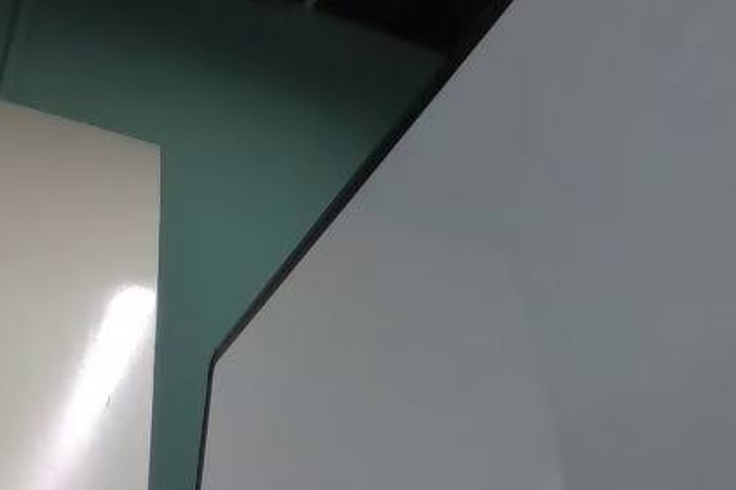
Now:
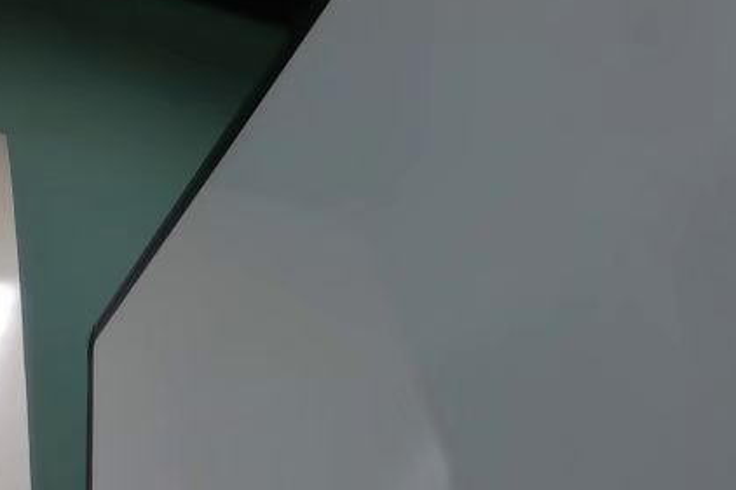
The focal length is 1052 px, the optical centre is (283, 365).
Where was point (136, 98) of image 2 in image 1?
[289, 117]
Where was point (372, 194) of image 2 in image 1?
[500, 247]
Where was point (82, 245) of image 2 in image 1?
[222, 258]
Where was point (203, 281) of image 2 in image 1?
[325, 315]
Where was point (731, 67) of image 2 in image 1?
out of view
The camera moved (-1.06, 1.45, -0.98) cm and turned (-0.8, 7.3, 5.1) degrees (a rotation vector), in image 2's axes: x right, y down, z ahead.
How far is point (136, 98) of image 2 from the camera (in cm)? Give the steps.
Same point in image 1: (289, 117)
Lens distortion: small
With the camera's turn undone = (289, 117) rotated by (0.8, -7.3, -5.1) degrees = (131, 106)
Disparity in y = 106 - 98 = 8 px, too small to triangulate
Depth by eye: about 219.8 cm
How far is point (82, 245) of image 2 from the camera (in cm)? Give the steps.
Same point in image 1: (222, 258)
Lens distortion: small
With the camera's turn undone = (222, 258) rotated by (0.8, -7.3, -5.1) degrees = (76, 253)
Disparity in y = 253 - 245 = 8 px, too small to triangulate
Depth by eye: about 201.8 cm
